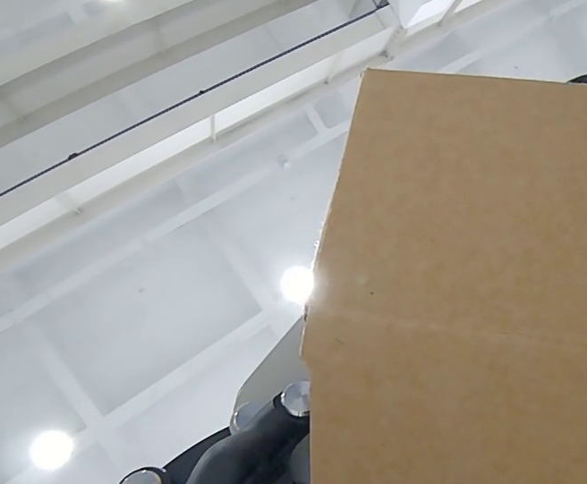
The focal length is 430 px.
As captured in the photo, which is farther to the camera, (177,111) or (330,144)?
(330,144)

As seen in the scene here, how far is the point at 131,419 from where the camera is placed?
355.4cm

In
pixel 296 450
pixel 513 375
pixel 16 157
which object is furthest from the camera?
pixel 16 157

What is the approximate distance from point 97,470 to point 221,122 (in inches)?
112.50

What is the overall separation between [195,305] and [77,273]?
93.0 cm

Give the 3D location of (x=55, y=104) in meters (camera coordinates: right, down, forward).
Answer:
(-1.739, -0.987, 3.453)

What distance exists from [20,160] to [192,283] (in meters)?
1.527

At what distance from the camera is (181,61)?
375.7 centimetres

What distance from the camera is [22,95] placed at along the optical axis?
323.9 cm

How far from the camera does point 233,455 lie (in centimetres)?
7.6

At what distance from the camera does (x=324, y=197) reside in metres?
3.933

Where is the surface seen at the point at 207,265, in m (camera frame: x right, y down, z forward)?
(-0.755, 0.222, 3.810)

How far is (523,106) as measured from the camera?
93 millimetres

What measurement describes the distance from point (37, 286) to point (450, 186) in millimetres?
4138

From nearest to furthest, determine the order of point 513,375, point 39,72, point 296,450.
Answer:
point 513,375 → point 296,450 → point 39,72

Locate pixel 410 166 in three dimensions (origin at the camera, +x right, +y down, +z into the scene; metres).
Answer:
(0.022, -0.014, 0.082)

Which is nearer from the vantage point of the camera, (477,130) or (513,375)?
(513,375)

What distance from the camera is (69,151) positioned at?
3.546 metres

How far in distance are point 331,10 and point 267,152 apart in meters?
1.440

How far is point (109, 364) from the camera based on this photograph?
3632mm

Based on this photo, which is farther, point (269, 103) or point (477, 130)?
point (269, 103)

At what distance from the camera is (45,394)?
3.517 meters

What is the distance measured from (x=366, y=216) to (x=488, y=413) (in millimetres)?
37
